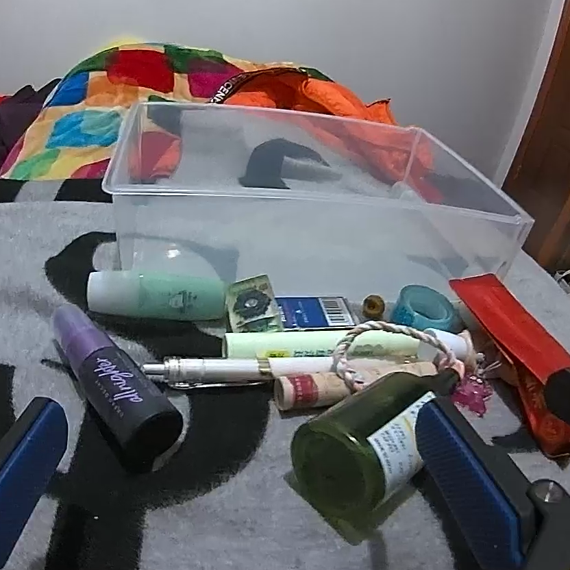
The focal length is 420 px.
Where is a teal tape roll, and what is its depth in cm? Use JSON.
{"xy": [424, 304], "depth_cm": 24.3}
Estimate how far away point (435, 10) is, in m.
1.56
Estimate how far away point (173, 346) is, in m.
0.20
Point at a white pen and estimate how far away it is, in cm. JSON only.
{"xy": [215, 368], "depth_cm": 18.4}
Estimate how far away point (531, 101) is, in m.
1.87
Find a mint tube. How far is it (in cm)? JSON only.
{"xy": [159, 294], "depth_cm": 21.1}
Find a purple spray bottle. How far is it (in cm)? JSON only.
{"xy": [119, 388], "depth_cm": 14.9}
